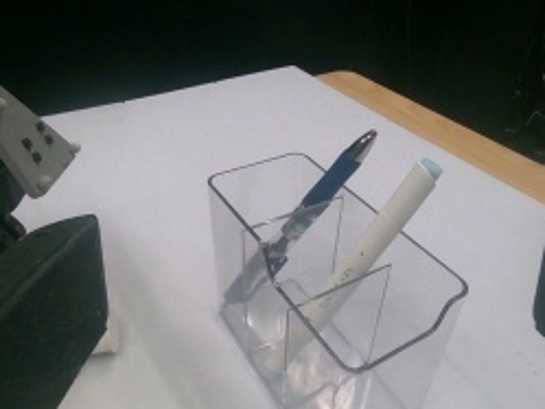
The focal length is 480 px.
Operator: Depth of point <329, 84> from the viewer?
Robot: Maybe 26.6 inches.
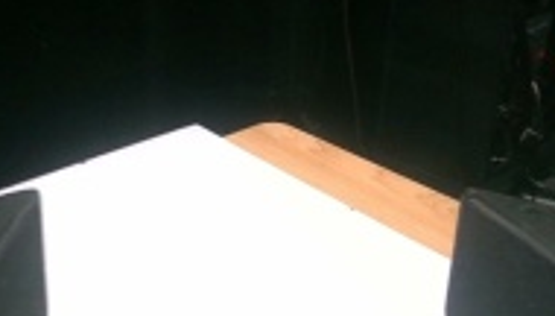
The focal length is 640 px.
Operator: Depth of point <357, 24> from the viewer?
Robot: Maybe 61.7 inches.
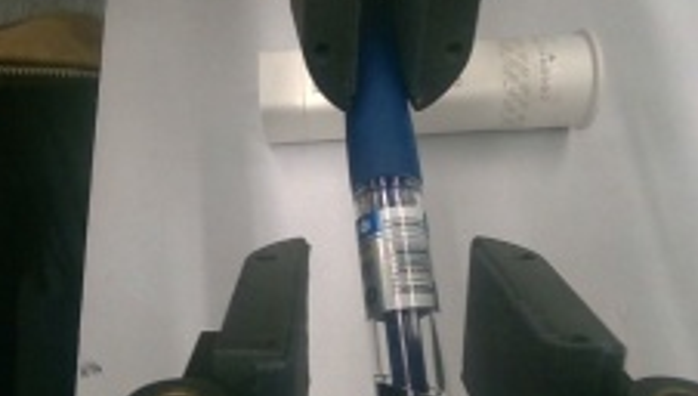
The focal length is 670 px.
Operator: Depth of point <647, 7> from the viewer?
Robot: Maybe 8.7 inches.
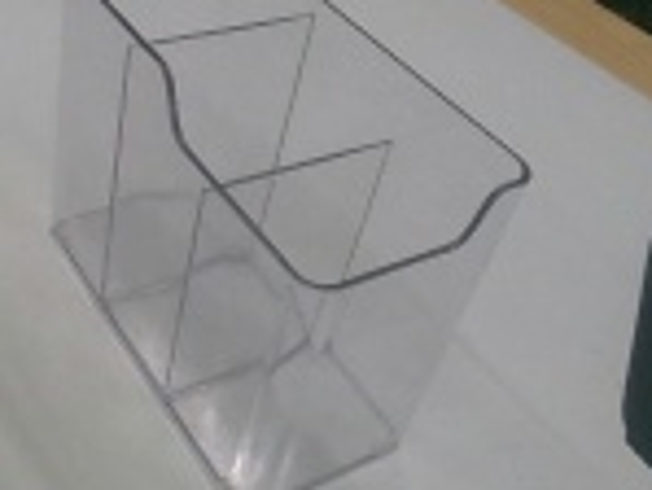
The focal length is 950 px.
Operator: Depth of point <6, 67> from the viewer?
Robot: Maybe 15.0 inches.
